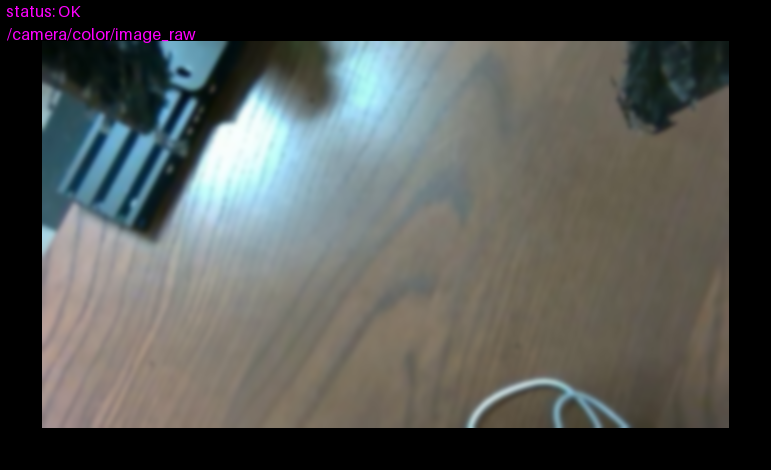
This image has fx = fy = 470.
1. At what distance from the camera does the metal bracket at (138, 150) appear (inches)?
About 13.4 in.
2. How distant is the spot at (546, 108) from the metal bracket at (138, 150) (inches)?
Close to 11.8 in.
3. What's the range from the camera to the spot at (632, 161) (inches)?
The spot at (632, 161) sits about 13.3 in away.
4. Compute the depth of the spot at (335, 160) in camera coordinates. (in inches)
I'd say 13.7 in.
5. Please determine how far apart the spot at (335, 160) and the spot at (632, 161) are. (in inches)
The distance is about 8.7 in.
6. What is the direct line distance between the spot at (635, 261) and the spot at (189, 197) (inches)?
About 13.0 in.
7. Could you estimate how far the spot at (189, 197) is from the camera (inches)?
Estimated at 13.8 in.
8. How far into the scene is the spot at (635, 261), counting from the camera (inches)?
12.9 in or so.
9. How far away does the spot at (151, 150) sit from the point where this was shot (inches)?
The camera is 13.4 in from the spot at (151, 150).
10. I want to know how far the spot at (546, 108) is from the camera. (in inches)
Depth: 13.6 in.
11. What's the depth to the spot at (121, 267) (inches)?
Its depth is about 13.6 in.
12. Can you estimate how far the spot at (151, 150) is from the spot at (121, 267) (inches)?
Around 3.5 in.
